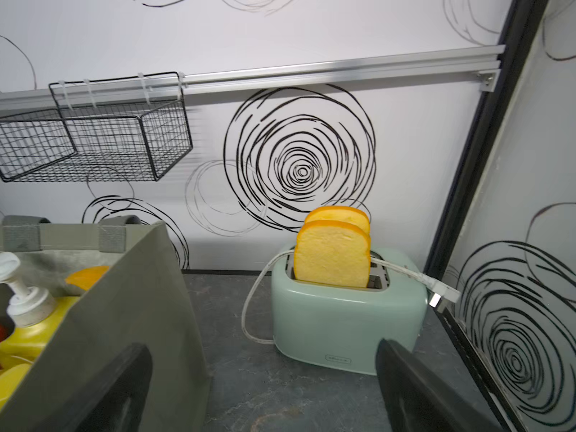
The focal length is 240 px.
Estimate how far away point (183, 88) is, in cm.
43.4
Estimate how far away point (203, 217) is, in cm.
61.2
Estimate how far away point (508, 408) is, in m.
0.387
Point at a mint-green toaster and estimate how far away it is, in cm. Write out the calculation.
Location: (331, 323)
Edges: (272, 303), (421, 327)
Size in pixels = √((421 - 272)² + (327 - 303)²) = 151 px
Actual size ≈ 20.8 cm
Distance = focal length × actual size / size in pixels = 240 × 20.8 / 151 = 33.1 cm
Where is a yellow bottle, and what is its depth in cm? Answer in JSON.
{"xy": [36, 311], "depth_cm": 25.5}
